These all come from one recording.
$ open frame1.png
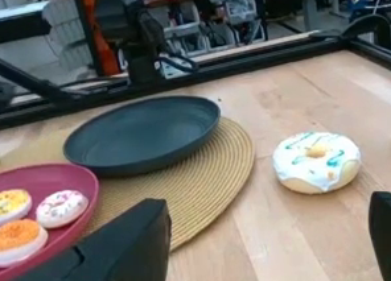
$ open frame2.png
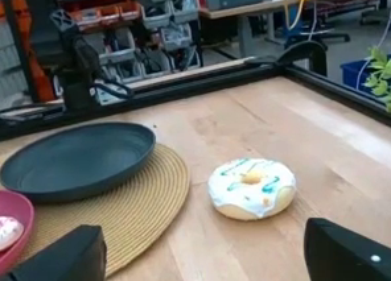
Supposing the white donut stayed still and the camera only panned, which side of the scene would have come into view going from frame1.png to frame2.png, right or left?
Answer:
right
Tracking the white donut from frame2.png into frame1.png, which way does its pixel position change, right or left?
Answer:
right
